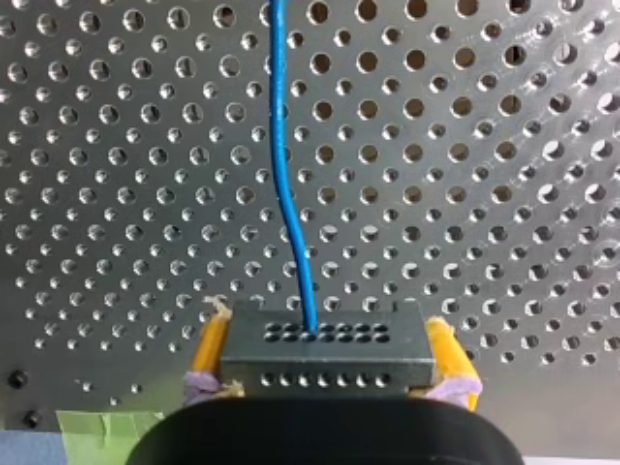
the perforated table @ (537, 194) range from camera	0.253 metres.
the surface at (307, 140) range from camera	0.259 metres.
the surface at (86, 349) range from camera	0.327 metres.
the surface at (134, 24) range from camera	0.253 metres.
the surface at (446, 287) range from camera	0.277 metres.
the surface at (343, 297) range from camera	0.289 metres.
